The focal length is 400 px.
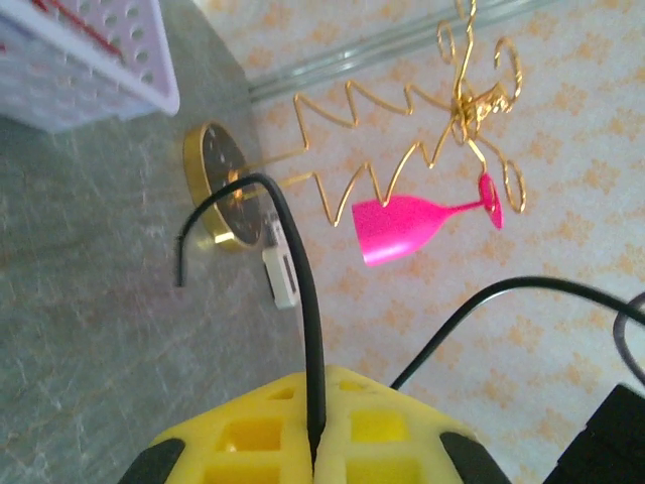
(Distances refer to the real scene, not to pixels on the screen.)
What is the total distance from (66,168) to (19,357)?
0.386 ft

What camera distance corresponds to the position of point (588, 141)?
640mm

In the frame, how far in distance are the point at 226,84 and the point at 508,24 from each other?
50.8cm

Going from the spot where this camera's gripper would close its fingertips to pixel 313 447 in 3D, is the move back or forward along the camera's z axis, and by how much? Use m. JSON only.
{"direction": "back", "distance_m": 0.032}

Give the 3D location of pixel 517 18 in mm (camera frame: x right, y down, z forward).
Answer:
(354, -397, 694)

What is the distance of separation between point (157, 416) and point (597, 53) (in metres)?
0.818

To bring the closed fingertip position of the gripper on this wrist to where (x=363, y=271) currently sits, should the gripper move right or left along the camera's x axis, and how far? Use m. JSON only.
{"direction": "right", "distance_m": 0.078}

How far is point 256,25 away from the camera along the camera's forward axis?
637 mm

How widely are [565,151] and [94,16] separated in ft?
2.231

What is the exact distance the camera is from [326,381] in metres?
0.082

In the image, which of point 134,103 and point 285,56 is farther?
point 285,56

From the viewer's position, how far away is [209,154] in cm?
41.8

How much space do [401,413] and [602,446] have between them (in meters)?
0.143

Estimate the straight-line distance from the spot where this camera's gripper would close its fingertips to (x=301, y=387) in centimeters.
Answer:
1.3

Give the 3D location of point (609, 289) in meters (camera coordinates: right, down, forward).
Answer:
(0.448, 0.072, 0.603)

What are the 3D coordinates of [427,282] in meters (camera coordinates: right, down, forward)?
(0.185, 0.067, 0.666)

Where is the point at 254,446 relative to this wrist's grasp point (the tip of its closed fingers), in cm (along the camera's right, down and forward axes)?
(-1.2, 0.2, -2.3)

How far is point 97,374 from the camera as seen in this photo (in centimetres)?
22.9

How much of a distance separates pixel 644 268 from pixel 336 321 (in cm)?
48.3

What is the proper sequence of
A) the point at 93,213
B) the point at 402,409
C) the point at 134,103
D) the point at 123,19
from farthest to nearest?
the point at 93,213
the point at 123,19
the point at 134,103
the point at 402,409

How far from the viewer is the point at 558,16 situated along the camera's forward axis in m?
0.678

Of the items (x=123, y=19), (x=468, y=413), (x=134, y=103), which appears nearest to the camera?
(x=134, y=103)

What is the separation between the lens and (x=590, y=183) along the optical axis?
631 mm

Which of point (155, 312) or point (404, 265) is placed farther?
point (404, 265)

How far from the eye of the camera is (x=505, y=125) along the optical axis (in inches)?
26.57

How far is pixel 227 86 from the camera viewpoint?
2.000ft
